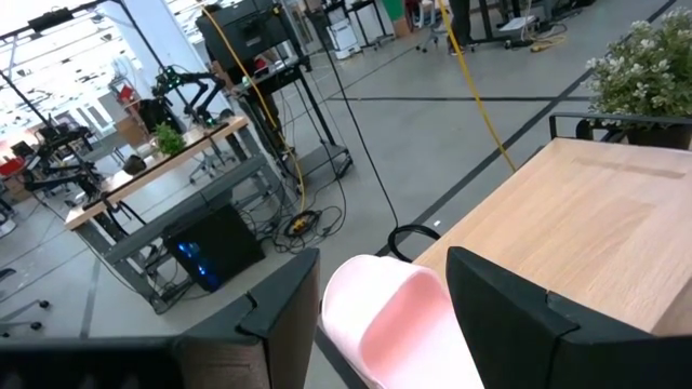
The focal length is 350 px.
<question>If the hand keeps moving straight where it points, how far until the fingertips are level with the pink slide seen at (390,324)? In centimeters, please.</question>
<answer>12.1 cm</answer>
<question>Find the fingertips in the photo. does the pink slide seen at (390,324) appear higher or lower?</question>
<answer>lower</answer>
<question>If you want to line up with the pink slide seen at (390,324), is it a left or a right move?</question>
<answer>right</answer>
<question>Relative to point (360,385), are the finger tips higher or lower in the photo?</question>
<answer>higher</answer>
